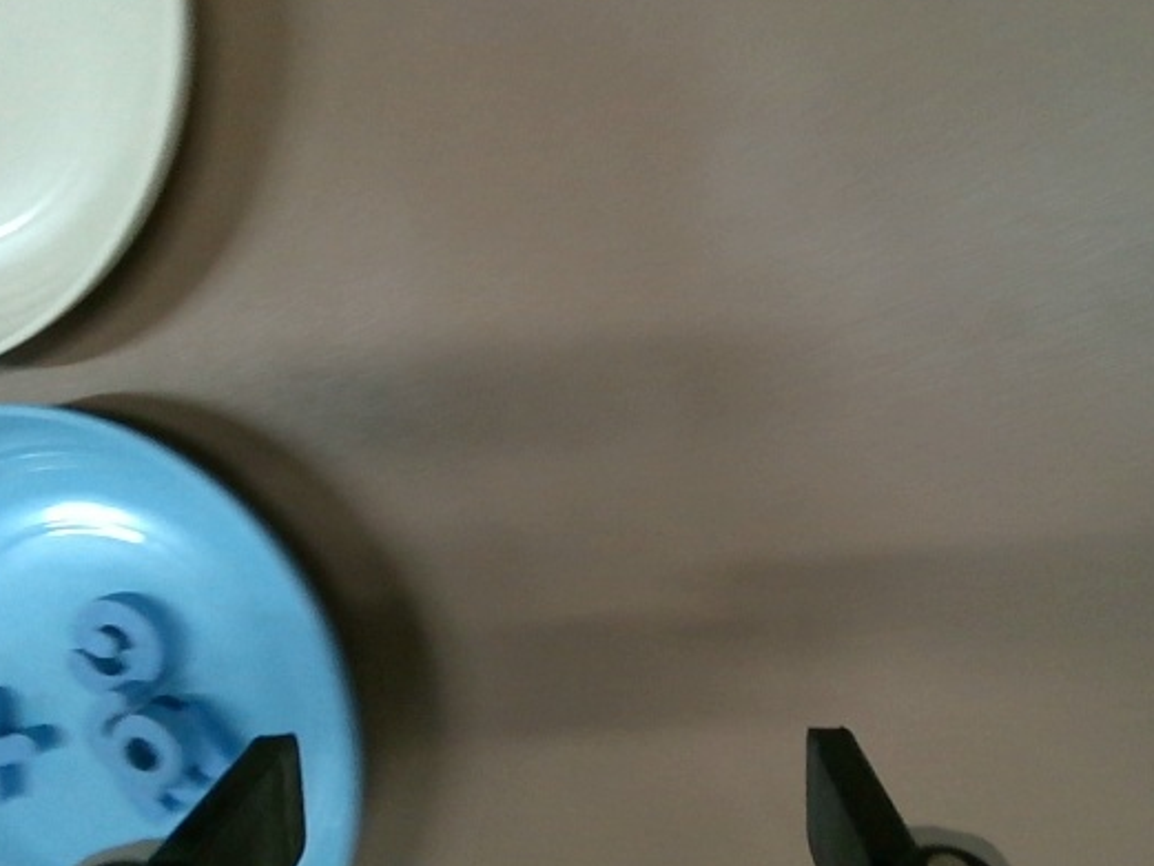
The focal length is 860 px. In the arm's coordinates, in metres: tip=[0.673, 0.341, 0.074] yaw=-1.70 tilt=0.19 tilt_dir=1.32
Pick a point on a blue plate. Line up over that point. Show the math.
Blue plate: at (114, 627)
Where the gripper would land: (623, 620)
Gap right in the image ≈ -0.154 m
Gap up in the image ≈ -0.007 m
Image right, in the arm's axes = (cos(yaw), sin(yaw)) = (cos(-1.70), sin(-1.70)) = (-0.129, -0.992)
Image up, in the arm's axes = (-sin(yaw), cos(yaw)) = (0.992, -0.129)
Move = gap right × image right + gap up × image up = -0.154 × (-0.129, -0.992) + (-0.007) × (0.992, -0.129) = (0.013, 0.154) m
Target = tip + move = (0.673, 0.341) + (0.013, 0.154) = (0.686, 0.495) m
Length of the move = √(0.013² + 0.154²) = 0.155 m
Lined up before the move (within 0.02 m)? 0.155 ≥ 0.02, so no
